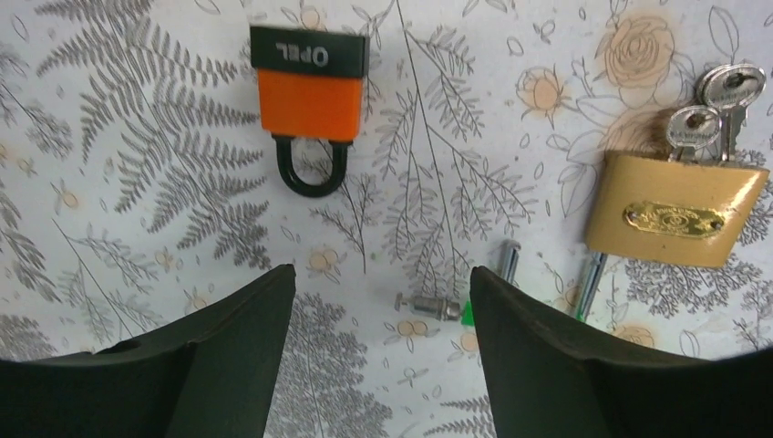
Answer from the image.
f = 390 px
- As seen in the picture, which way should the gripper move horizontally to close the gap between itself and the key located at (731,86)?
- right
- From the camera's view, is the gripper positioned to the right of the boxy brass padlock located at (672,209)? Answer yes or no.
- no
- To bring the boxy brass padlock over to the key, does the robot need to move it down or up in the image?
- up
